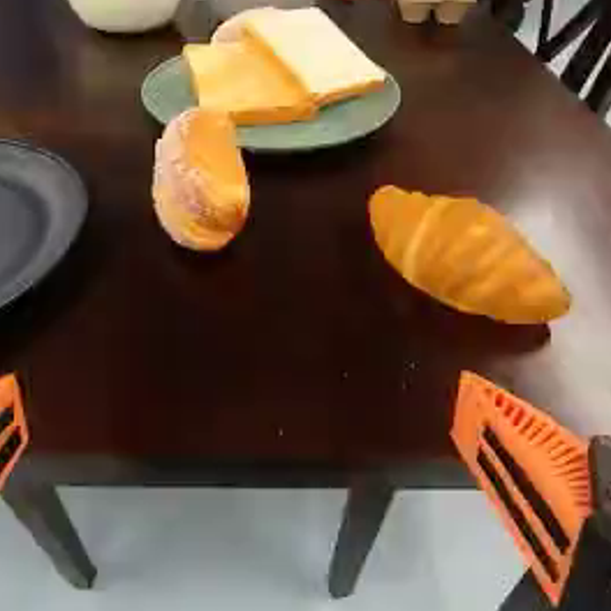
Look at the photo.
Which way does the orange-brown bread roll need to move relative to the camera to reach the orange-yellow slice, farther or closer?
farther
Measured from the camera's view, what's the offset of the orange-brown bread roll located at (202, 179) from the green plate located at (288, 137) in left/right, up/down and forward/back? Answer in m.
left by 0.068m, then down by 0.066m, then back by 0.147m
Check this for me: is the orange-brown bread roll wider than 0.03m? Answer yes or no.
yes
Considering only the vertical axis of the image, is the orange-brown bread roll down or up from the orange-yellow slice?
down
